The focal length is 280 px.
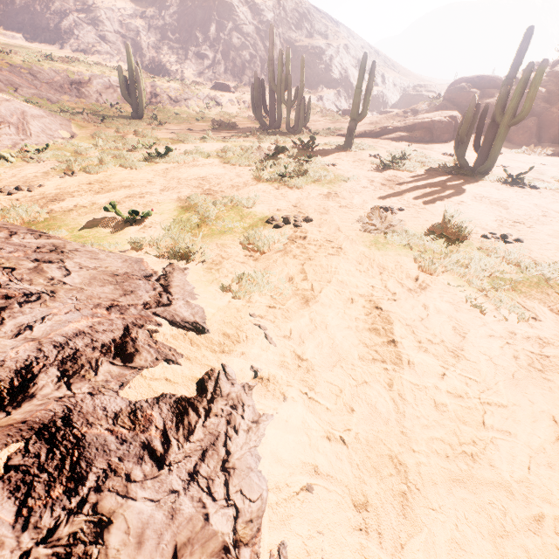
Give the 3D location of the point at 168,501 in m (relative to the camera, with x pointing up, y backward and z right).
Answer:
(-0.90, -1.13, -0.45)

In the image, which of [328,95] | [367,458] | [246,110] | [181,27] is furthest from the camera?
[181,27]

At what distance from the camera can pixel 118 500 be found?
1.01 m

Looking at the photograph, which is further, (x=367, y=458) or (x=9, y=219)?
(x=9, y=219)

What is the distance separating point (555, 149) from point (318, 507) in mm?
19717

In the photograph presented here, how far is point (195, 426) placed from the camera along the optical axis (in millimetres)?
1486

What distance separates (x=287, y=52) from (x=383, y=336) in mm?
19955

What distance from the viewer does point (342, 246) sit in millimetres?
4449

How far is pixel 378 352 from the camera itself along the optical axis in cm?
255

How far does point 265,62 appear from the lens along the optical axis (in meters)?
42.9

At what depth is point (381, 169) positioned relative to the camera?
391 inches

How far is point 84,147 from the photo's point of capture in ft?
37.1

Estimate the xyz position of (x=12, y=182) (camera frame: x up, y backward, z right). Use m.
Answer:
(2.42, -6.94, -6.62)

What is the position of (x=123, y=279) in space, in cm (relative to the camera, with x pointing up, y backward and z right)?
(0, -228, -127)

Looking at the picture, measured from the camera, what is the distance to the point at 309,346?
2.42 meters

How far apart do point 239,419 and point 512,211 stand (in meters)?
7.60

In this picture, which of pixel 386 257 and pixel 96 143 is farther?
pixel 96 143

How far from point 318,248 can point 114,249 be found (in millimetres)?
2914

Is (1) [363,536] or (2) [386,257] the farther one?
(2) [386,257]

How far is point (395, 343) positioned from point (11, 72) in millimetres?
28714

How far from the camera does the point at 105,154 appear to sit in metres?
9.77

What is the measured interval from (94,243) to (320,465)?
402cm

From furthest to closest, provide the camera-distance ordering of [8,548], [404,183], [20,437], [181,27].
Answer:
[181,27] > [404,183] > [20,437] > [8,548]
